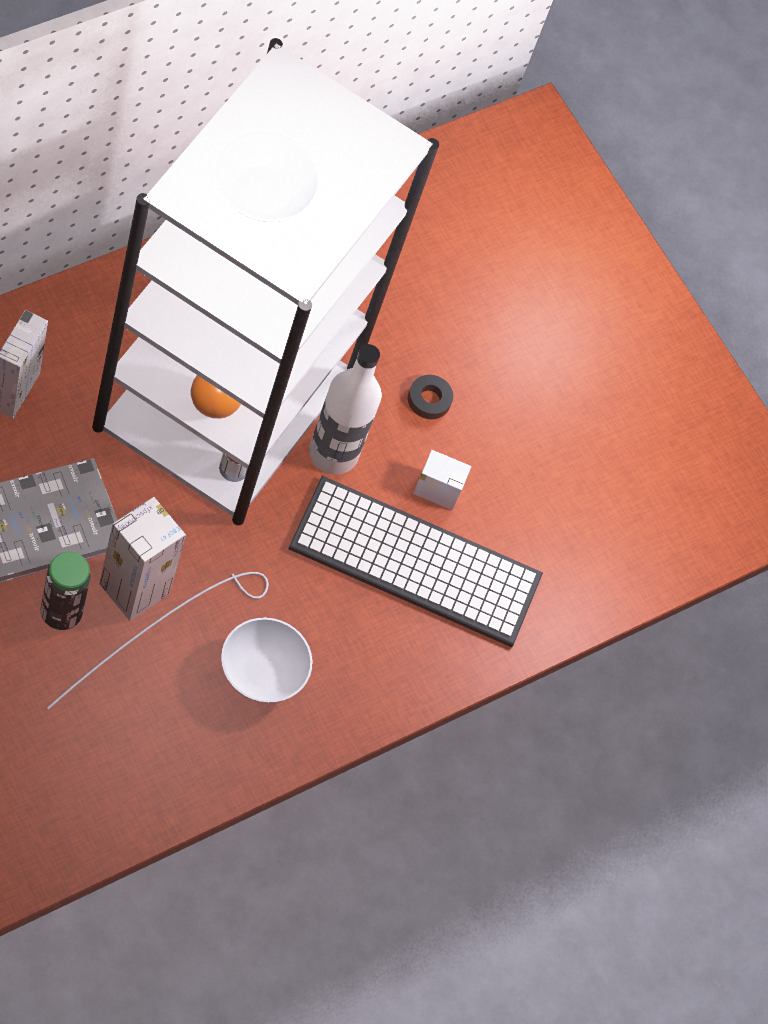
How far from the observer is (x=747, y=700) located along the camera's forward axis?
191.32 inches

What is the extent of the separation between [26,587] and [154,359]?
0.374 metres

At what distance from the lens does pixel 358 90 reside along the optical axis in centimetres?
442.8

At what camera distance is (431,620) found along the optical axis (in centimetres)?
412.3

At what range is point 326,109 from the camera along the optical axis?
3.723 metres

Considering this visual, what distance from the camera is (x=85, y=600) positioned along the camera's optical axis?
397.0 cm

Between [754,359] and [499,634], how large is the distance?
125.7cm

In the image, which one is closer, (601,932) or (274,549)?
(274,549)

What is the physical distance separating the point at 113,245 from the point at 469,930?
1.244 metres

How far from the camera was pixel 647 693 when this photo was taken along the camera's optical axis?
483.0 cm

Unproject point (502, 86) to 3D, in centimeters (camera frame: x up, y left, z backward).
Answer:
(70.7, -19.7, -468.6)

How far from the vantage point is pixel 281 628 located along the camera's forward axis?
13.247ft

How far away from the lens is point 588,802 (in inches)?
185.84

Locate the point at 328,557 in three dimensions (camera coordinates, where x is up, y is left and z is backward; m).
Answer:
(-0.066, 0.081, -4.122)

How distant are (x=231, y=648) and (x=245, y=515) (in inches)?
8.31

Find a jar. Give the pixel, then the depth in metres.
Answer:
[65,591], 3.895 metres

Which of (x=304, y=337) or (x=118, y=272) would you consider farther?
(x=118, y=272)

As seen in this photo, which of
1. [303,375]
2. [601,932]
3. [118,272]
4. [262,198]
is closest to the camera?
[262,198]
